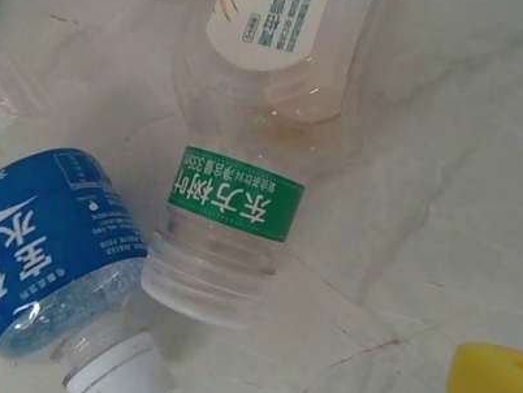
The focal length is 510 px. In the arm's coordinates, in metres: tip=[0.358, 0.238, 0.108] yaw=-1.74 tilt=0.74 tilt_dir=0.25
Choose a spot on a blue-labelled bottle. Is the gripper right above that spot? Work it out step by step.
Blue-labelled bottle: at (42, 257)
Going straight down, the gripper lands at: (311, 329)
Offset right in the image ≈ -0.069 m
Offset up in the image ≈ 0.025 m
Image right, in the arm's axes = (cos(yaw), sin(yaw)) = (cos(-1.74), sin(-1.74)) = (-0.168, -0.986)
Image up, in the arm's axes = (-sin(yaw), cos(yaw)) = (0.986, -0.168)
Move = offset right × image right + offset up × image up = -0.069 × (-0.168, -0.986) + 0.025 × (0.986, -0.168) = (0.036, 0.064) m
Goal = tip + move = (0.358, 0.238) + (0.036, 0.064) = (0.394, 0.302) m
Distance to move = √(0.036² + 0.064²) = 0.073 m
Lined up (within 0.02 m)? 0.073 ≥ 0.02, so no
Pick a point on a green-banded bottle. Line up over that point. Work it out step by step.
Green-banded bottle: at (242, 198)
Going straight down, the gripper lands at: (311, 329)
Offset right in the image ≈ -0.009 m
Offset up in the image ≈ 0.040 m
Image right, in the arm's axes = (cos(yaw), sin(yaw)) = (cos(-1.74), sin(-1.74)) = (-0.168, -0.986)
Image up, in the arm's axes = (-sin(yaw), cos(yaw)) = (0.986, -0.168)
Move = offset right × image right + offset up × image up = -0.009 × (-0.168, -0.986) + 0.040 × (0.986, -0.168) = (0.041, 0.002) m
Goal = tip + move = (0.358, 0.238) + (0.041, 0.002) = (0.399, 0.240) m
Distance to move = √(0.041² + 0.002²) = 0.041 m
Lined up already (within 0.02 m)? 0.041 ≥ 0.02, so no
